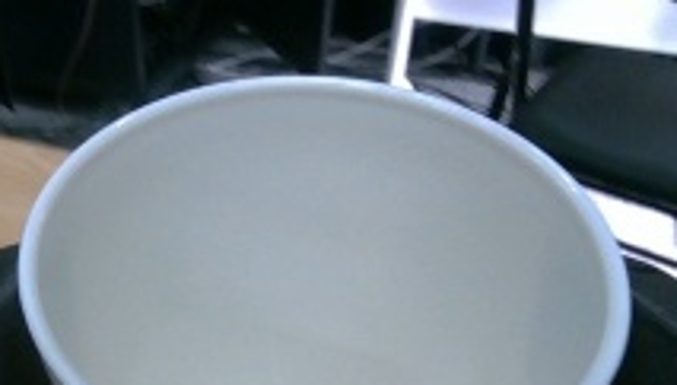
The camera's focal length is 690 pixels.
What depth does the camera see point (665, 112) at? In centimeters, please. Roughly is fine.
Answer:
Roughly 98cm
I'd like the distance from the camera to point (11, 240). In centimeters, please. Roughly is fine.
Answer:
Roughly 39cm
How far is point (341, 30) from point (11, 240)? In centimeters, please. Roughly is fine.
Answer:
Roughly 184cm
